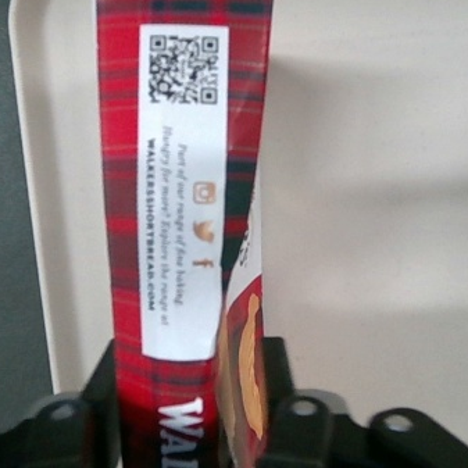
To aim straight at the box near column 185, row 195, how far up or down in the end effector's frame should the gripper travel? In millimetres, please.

58mm up.

